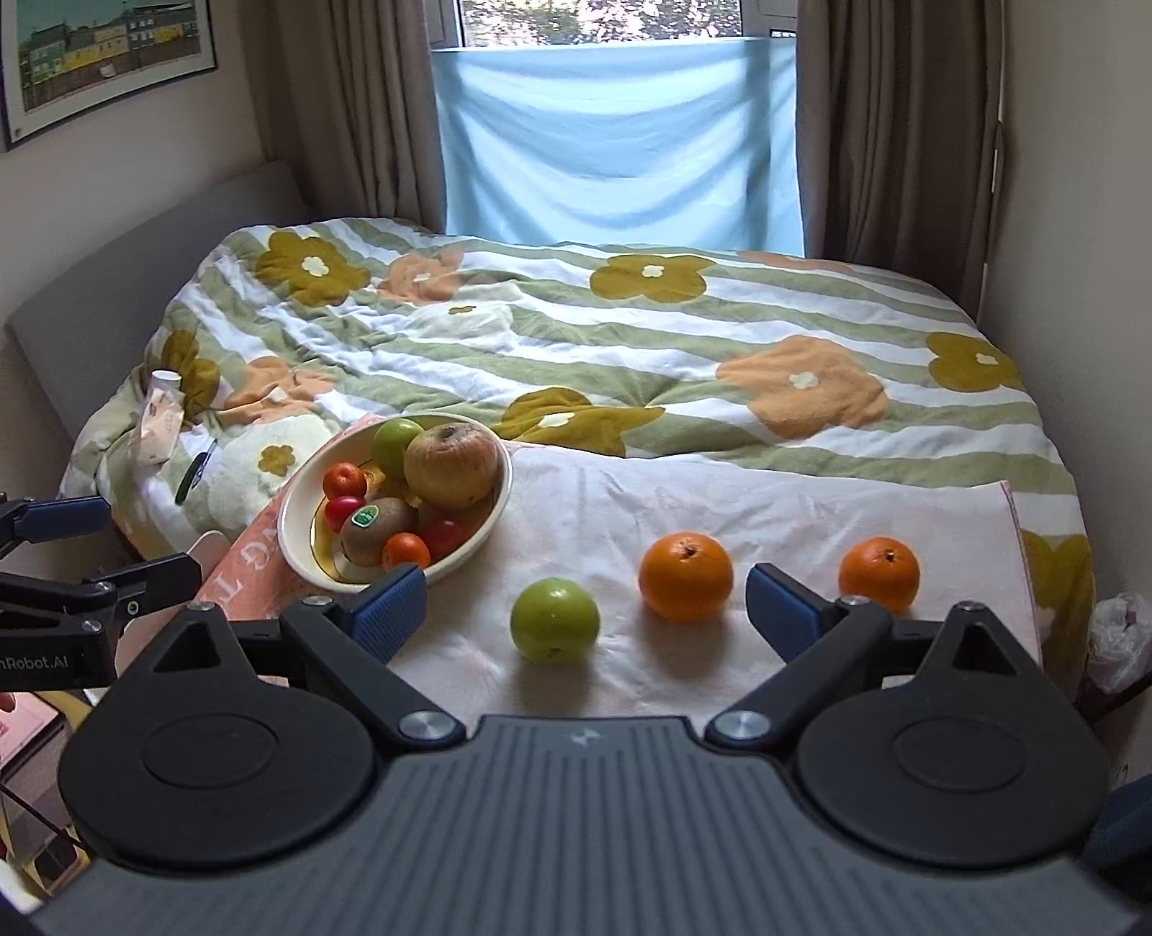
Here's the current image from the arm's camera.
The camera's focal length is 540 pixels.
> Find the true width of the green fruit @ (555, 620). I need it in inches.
Somewhere near 2.1 inches.
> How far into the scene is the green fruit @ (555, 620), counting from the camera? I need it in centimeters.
It's roughly 29.4 centimeters from the lens.
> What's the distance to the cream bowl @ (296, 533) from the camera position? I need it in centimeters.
Roughly 38.6 centimeters.
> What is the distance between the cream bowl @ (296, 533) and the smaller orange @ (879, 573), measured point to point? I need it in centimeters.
I'd say 42.9 centimeters.
